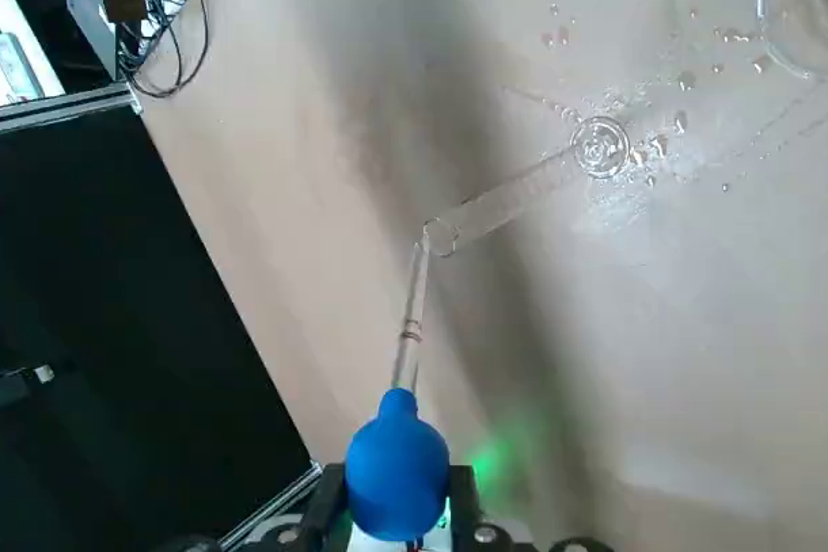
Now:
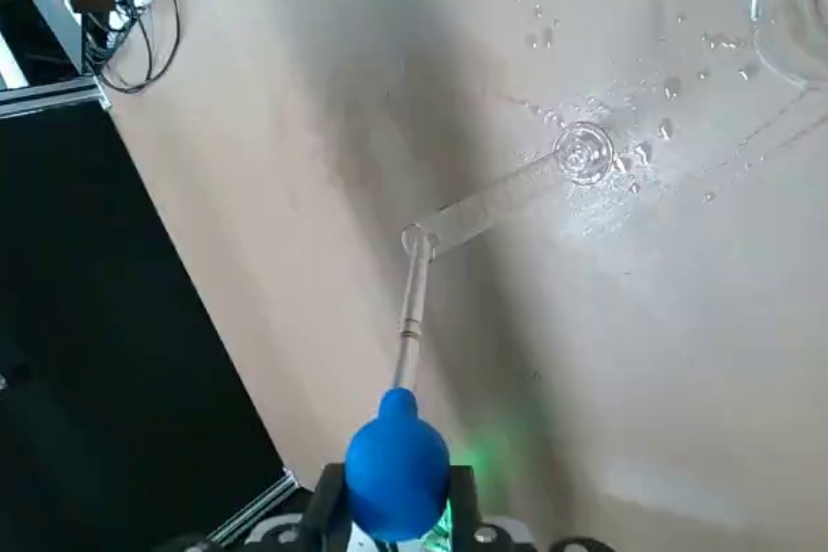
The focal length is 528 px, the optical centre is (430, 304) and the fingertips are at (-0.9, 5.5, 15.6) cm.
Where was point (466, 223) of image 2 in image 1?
[484, 217]
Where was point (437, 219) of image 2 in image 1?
[457, 213]
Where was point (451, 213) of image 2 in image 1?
[469, 208]
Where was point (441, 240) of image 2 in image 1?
[461, 234]
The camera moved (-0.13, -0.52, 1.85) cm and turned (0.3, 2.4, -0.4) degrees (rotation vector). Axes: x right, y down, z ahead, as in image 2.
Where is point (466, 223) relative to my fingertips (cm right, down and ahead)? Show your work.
Same point in image 1: (484, 217)
Lens distortion: small
Without the rotation = (484, 217) rotated by (-0.3, -2.4, 0.4) degrees = (462, 220)
Parallax in x = 462 − 466 = -4 px, too small to triangulate
Depth ≈ 37.1 cm
Right of the camera = (x − centre x) × depth / focal length = (466 − 430) × 37.1 / 528 = 2.5 cm
Down from the camera = (y − centre y) × depth / focal length = (223 − 304) × 37.1 / 528 = -5.7 cm
Offset = (right, down, depth) − fingertips = (2.5, -5.7, 37.1) − (-0.9, 5.5, 15.6) = (3.4, -11.2, 21.5) cm
Between the fingers? no
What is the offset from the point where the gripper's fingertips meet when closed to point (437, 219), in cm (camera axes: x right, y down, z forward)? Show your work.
Same point in image 1: (457, 213)
Lens distortion: small
Without the rotation = (457, 213) rotated by (-0.3, -2.4, 0.4) degrees = (435, 216)
Parallax in y = 216 − 219 = -3 px, too small to triangulate
Depth ≈ 36.1 cm
Right of the camera = (x − centre x) × depth / focal length = (437 − 430) × 36.1 / 528 = 0.5 cm
Down from the camera = (y − centre y) × depth / focal length = (219 − 304) × 36.1 / 528 = -5.8 cm
Offset = (right, down, depth) − fingertips = (0.5, -5.8, 36.1) − (-0.9, 5.5, 15.6) = (1.4, -11.3, 20.5) cm
Between the fingers? no
